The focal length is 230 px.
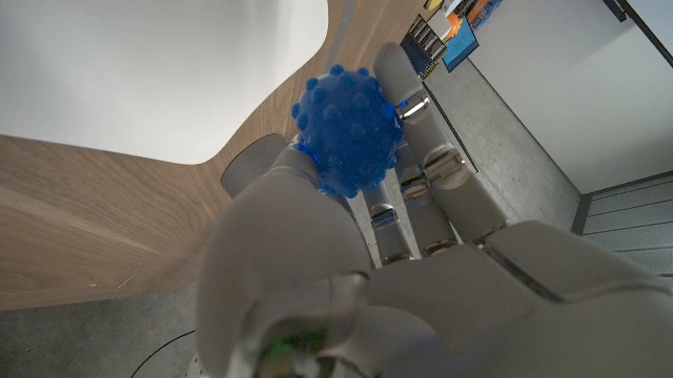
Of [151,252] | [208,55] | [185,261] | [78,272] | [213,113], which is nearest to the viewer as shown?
[208,55]

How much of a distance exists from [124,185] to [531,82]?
2.45 metres

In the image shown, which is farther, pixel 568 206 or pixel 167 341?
pixel 568 206

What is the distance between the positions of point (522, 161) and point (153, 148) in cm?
232.1

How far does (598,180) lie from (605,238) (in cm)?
57.5

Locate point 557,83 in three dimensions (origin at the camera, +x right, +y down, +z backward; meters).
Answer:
(1.607, -0.787, -1.701)

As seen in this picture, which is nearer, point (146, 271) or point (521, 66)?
point (146, 271)

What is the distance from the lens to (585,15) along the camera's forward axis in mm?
1443

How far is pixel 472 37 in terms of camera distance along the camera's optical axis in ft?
4.86

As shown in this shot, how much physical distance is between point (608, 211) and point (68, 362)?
3020 mm

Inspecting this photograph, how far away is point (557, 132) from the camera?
6.130 ft

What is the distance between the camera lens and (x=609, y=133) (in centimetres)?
167.8

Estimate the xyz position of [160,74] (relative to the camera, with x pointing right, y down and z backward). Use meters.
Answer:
(-0.122, -0.080, -0.160)

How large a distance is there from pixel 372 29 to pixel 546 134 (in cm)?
228.2

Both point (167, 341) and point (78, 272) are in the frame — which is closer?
point (78, 272)

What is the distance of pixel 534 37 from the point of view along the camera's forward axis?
5.391 feet

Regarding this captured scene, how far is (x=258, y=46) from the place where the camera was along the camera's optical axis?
20.4 cm

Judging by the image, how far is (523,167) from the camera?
1.83 m

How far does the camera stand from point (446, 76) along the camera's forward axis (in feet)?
5.99

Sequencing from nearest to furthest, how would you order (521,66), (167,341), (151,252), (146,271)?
(151,252) < (146,271) < (167,341) < (521,66)

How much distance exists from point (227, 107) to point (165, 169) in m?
0.11

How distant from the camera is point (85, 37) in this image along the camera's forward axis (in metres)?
0.12

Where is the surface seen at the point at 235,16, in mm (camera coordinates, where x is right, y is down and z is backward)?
(-74, -122, -168)
